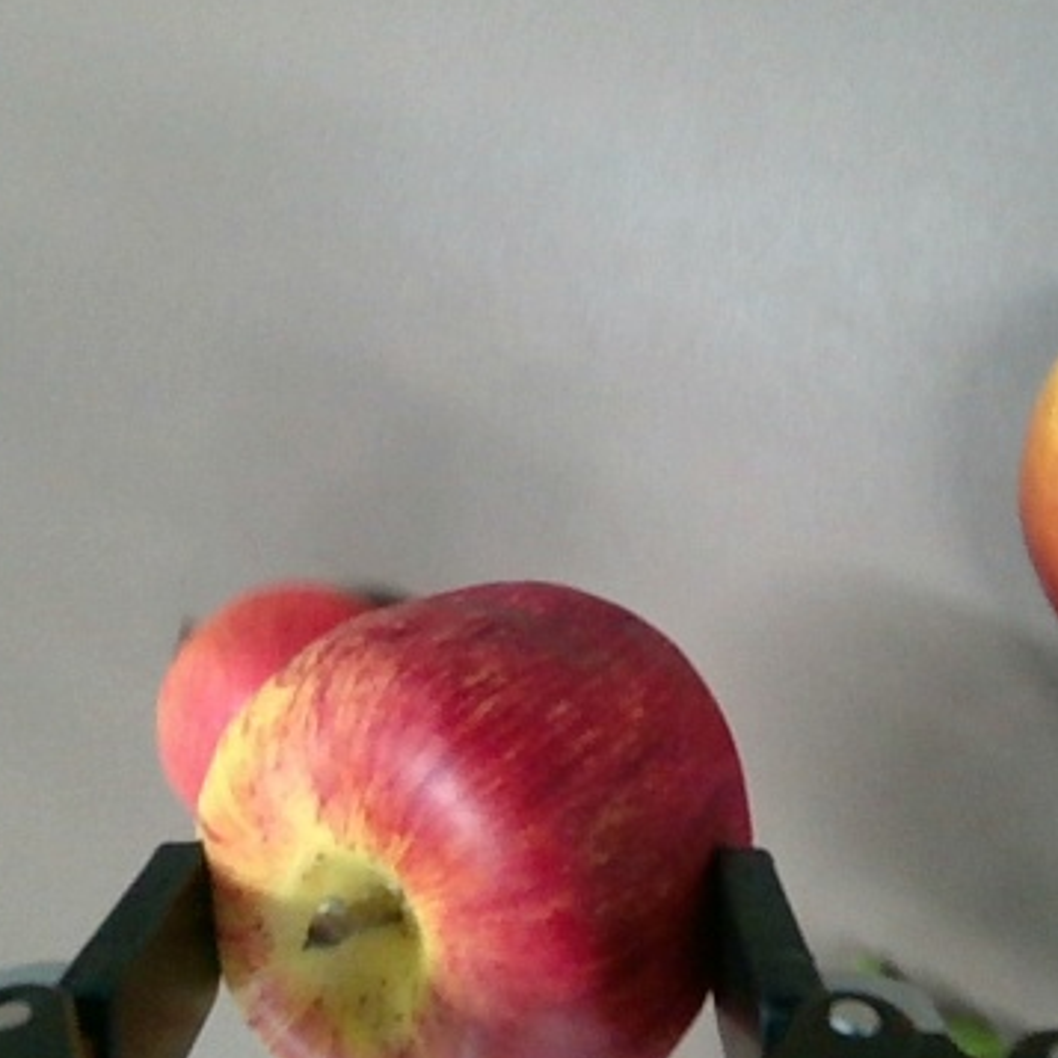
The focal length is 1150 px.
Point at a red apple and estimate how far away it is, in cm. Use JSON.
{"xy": [265, 626], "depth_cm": 30.9}
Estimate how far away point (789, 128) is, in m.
0.29
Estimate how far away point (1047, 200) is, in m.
0.27
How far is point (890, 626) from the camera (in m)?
0.29
